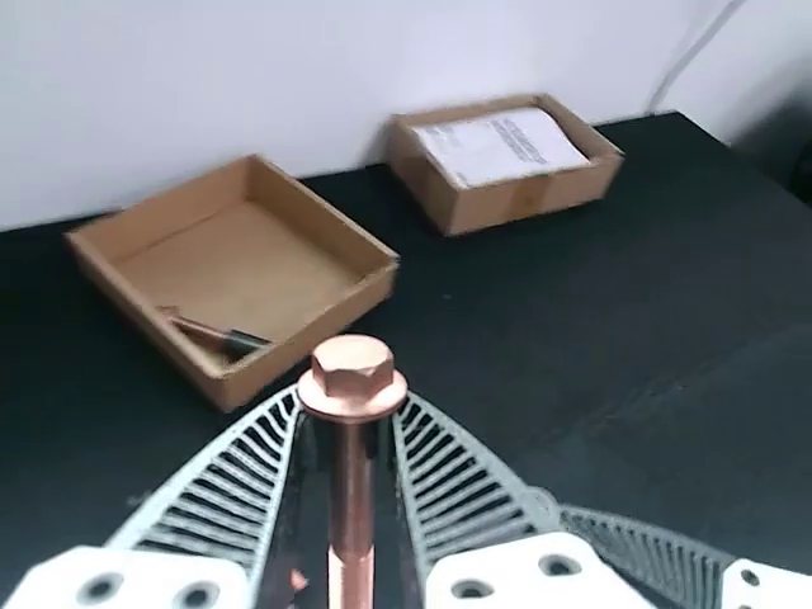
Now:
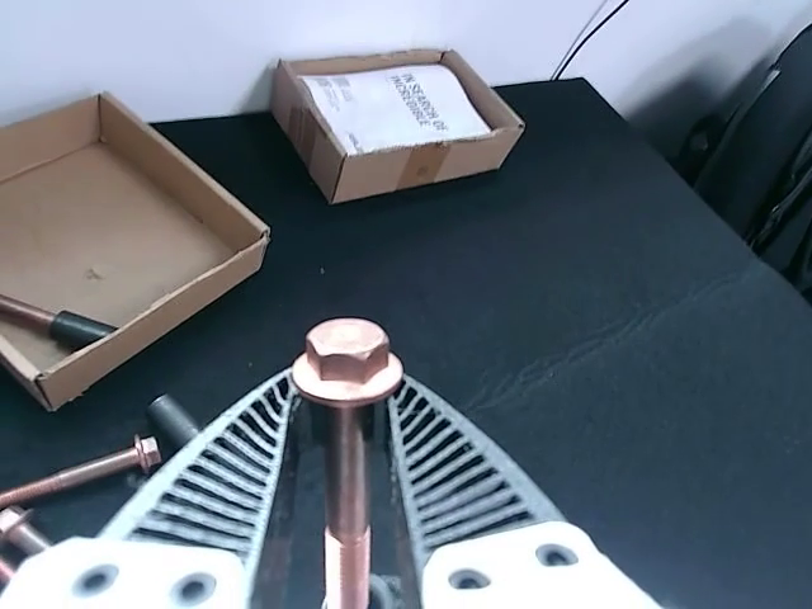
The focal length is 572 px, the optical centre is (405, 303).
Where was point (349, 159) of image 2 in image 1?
[462, 192]
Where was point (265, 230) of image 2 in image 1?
[396, 256]
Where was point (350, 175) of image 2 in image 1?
[463, 209]
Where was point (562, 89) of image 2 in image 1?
[658, 123]
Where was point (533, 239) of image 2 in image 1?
[644, 259]
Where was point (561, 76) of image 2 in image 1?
[655, 112]
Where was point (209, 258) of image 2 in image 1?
[346, 285]
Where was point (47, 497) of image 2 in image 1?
hidden
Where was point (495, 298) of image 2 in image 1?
[612, 315]
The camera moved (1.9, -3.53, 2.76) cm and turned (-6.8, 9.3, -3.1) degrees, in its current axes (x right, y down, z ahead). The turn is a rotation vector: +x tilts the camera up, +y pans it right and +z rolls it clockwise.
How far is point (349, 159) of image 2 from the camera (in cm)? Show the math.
Same point in image 1: (462, 192)
Lens distortion: small
Corrected for the turn = (462, 192) rotated by (6.8, -9.3, 3.1) degrees = (377, 121)
Disparity in y = 121 - 159 = -38 px
Pixels from centre = 121 - 303 = -182 px
Depth = (focal length * move down - pixels from centre * move ahead) / disparity = (572 * (-3.53) - (-182) * 2.76) / (-38) = (-2019.16 - (-502.32)) / (-38) = -1516.84 / (-38) = 39.9 cm
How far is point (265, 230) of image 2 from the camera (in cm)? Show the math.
Same point in image 1: (396, 256)
Lens distortion: small
Corrected for the turn = (396, 256) rotated by (6.8, -9.3, 3.1) degrees = (306, 182)
Disparity in y = 182 - 230 = -48 px
Pixels from centre = 182 - 303 = -121 px
Depth = (focal length * move down - pixels from centre * move ahead) / disparity = (572 * (-3.53) - (-121) * 2.76) / (-48) = (-2019.16 - (-333.96)) / (-48) = -1685.2 / (-48) = 35.1 cm
